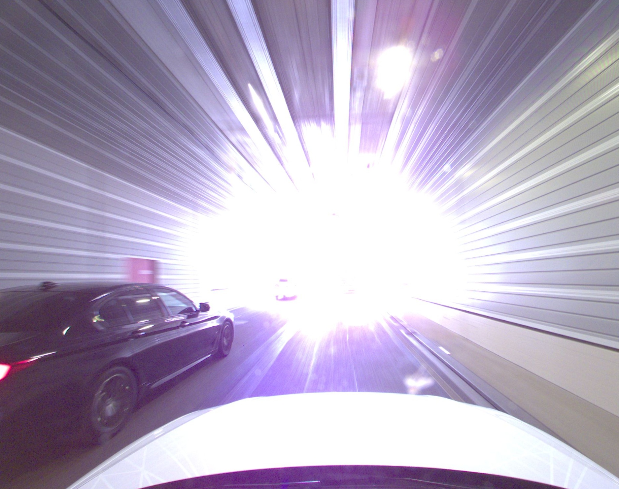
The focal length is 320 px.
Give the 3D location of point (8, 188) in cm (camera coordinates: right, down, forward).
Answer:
(-522, -92, 621)

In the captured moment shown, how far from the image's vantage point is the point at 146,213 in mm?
10112

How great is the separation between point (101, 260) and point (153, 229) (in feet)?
7.66

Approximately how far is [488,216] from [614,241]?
9.05ft

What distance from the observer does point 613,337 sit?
2926 mm

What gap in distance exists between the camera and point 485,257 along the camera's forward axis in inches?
228

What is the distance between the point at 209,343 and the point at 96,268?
4.30 m

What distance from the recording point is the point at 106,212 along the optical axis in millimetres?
8565

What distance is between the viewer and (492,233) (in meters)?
5.49

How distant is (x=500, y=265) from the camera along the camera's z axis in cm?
520

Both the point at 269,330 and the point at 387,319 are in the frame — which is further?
the point at 387,319

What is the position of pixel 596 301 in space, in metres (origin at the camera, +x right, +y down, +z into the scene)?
(3.11, 0.61, 3.16)

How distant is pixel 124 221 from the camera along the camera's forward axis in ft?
30.2

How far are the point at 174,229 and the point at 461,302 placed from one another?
948cm

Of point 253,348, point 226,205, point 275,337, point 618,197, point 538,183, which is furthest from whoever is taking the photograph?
point 226,205

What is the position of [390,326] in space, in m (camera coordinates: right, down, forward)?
(2.34, 2.33, 8.83)

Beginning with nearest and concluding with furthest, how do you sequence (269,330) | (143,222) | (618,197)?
(618,197)
(269,330)
(143,222)

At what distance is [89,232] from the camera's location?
26.1 ft

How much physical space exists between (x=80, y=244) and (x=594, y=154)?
928 centimetres

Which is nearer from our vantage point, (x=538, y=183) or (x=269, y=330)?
(x=538, y=183)

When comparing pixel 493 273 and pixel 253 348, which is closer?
pixel 493 273

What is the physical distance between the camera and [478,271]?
19.9ft

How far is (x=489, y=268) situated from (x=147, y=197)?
949 cm
